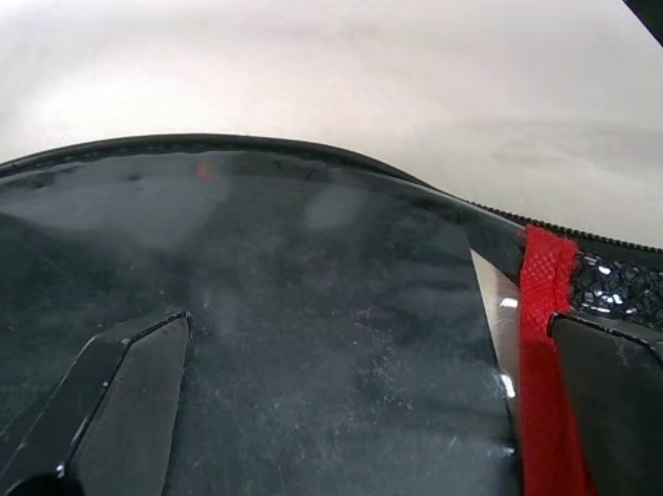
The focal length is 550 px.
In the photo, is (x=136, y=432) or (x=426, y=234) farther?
(x=426, y=234)

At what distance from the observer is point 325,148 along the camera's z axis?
163 mm

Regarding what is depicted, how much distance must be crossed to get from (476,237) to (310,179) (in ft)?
0.153

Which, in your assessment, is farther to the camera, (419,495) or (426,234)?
(426,234)

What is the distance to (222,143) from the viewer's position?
6.47 inches

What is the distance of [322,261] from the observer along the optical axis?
5.17 inches

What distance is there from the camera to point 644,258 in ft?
0.421

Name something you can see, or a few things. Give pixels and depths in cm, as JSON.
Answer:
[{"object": "paddle", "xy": [300, 377], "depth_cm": 10.9}]

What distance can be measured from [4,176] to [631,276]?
0.545ft

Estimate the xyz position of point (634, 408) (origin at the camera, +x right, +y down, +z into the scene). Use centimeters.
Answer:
(4.2, 2.2, 7.5)

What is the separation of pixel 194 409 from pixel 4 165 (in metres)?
0.104

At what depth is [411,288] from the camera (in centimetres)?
12.6

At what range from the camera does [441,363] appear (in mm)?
111

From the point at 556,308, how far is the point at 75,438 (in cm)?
9.2

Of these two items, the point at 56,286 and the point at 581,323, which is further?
the point at 56,286

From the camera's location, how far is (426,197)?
14.2cm

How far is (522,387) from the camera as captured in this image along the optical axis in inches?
3.94

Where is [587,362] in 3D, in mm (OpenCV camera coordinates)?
(41, 18, 87)
